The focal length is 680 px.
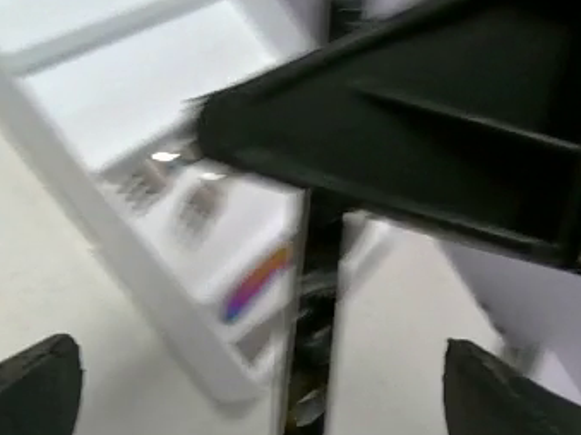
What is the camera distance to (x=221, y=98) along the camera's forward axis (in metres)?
0.141

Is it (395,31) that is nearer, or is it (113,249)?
(395,31)

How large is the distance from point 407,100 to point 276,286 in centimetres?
34.5

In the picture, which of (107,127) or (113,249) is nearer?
(113,249)

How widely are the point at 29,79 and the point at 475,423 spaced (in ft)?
1.224

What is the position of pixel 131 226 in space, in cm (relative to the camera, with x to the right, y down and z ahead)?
(-9.0, 0.6, 37.9)

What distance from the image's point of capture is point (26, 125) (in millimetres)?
388

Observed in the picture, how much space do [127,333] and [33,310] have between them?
0.057 m

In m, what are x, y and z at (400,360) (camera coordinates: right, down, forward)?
(0.090, 0.118, 0.548)

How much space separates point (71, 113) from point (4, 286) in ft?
0.409

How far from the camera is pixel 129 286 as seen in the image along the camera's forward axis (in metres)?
0.405

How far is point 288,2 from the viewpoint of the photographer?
69.6cm

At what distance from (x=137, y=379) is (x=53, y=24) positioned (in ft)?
0.775

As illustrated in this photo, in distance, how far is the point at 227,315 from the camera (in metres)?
0.442

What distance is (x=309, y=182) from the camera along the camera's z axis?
0.478 feet

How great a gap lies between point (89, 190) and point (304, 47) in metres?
0.286

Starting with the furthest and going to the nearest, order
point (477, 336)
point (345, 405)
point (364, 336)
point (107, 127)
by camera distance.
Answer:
point (477, 336) > point (364, 336) > point (345, 405) > point (107, 127)

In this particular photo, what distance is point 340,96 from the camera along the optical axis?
0.146m

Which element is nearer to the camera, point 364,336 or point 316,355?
point 316,355

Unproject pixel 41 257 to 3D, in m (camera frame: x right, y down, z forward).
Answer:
(-0.140, 0.023, 0.376)

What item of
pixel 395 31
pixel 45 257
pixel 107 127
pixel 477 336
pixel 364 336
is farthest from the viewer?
pixel 477 336

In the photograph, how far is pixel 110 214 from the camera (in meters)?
0.383

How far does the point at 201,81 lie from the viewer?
0.515m
